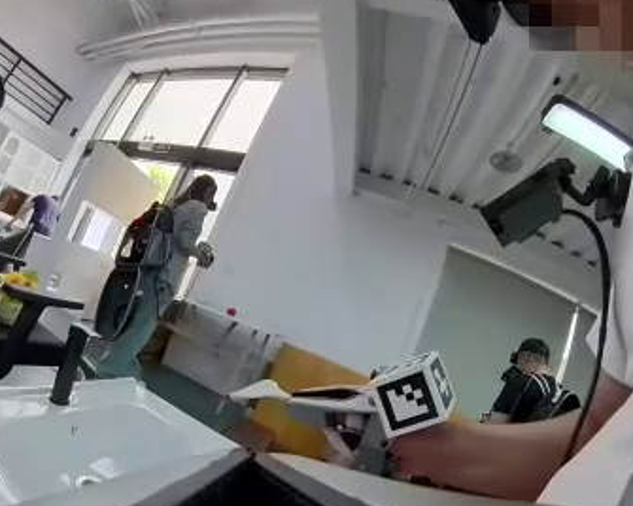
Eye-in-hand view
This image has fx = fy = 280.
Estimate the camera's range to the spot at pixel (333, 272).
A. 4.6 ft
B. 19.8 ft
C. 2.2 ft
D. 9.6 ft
D
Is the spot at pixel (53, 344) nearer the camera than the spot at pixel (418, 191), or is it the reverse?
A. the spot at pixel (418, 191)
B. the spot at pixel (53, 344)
B
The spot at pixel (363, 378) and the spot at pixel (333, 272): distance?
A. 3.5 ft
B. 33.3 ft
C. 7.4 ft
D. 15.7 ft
A
